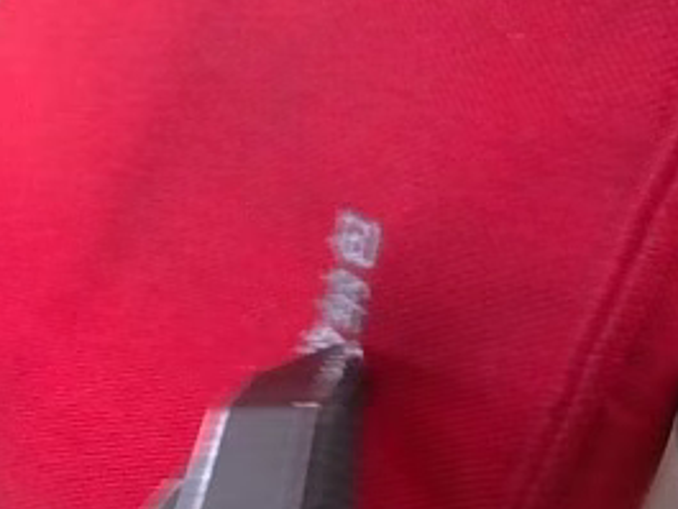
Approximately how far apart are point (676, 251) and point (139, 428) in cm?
6.8

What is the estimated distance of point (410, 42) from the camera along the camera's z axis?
0.336 ft

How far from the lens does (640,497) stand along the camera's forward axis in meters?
0.087

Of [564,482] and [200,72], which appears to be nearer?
[564,482]

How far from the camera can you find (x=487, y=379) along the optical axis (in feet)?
0.287

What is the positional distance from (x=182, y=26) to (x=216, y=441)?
0.235 ft

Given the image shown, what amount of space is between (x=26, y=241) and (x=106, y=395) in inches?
1.18

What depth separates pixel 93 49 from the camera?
143 millimetres

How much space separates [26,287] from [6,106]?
0.033 meters

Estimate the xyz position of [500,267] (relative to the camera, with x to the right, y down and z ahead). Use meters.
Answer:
(0.014, 0.001, 0.089)

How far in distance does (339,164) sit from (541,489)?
0.041 metres

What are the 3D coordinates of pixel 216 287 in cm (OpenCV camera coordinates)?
(-1.4, 0.4, 11.5)

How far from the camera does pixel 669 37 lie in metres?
0.083

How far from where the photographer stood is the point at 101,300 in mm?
128

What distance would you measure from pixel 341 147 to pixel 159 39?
0.038 metres

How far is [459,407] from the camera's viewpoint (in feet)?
0.292

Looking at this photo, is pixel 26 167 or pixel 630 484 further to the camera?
pixel 26 167

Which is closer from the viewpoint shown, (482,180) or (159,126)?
(482,180)

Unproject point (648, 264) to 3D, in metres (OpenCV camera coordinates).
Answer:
(0.025, 0.001, 0.080)

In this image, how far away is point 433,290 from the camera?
0.094 meters

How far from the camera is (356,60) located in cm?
10.7
